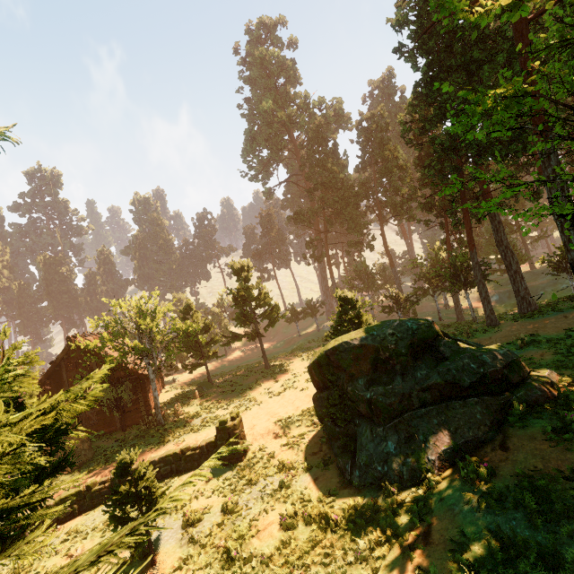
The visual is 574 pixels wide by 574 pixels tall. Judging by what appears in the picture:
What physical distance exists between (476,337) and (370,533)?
17907mm

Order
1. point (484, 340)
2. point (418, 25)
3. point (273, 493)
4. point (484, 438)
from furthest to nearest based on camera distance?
point (418, 25) → point (484, 340) → point (273, 493) → point (484, 438)

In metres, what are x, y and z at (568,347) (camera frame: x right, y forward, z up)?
(13.98, 14.27, -3.01)

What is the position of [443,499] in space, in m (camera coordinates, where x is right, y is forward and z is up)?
(3.96, 7.27, -5.37)

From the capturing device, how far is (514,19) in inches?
189

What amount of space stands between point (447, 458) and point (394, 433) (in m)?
1.62

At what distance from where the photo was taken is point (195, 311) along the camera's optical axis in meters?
30.0

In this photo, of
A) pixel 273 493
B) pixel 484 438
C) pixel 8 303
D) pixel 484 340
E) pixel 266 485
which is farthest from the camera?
pixel 8 303

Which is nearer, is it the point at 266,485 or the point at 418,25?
the point at 266,485

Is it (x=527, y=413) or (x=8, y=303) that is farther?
(x=8, y=303)

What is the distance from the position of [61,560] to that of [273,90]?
54.9 metres

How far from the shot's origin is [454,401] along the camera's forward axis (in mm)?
9016

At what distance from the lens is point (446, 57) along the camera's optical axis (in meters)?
21.6

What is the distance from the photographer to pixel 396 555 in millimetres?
6688

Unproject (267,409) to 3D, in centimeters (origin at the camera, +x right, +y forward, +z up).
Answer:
(-135, 2003, -854)

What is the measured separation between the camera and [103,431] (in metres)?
21.9

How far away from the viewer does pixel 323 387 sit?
1274 cm

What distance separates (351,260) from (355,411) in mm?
47611

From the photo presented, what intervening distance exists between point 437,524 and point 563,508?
8.25ft

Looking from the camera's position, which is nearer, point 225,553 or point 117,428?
point 225,553

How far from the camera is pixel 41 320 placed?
70750mm

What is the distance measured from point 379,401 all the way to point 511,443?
11.6ft

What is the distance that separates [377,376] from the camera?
403 inches
